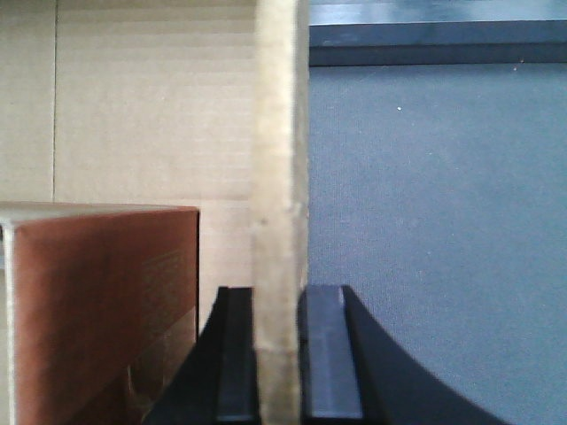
Out of the spot at pixel [505, 316] and the smaller red-brown box at pixel [97, 301], which one is the farther away?
The spot at pixel [505, 316]

Depth estimate for the spot at pixel [268, 34], please. Use cm.
Around 7.8cm

Now determine: the spot at pixel [49, 163] or the spot at pixel [143, 230], which is farther from the camera?
The spot at pixel [49, 163]

Give me the range from the camera to the spot at pixel [339, 358]. Use cm.
Around 8.5cm

How far does the spot at pixel [357, 396] lie from the point of view of this shot in cm?
Around 7.7cm

The spot at pixel [551, 232] is how far from the camera in cm?
Around 52.4cm

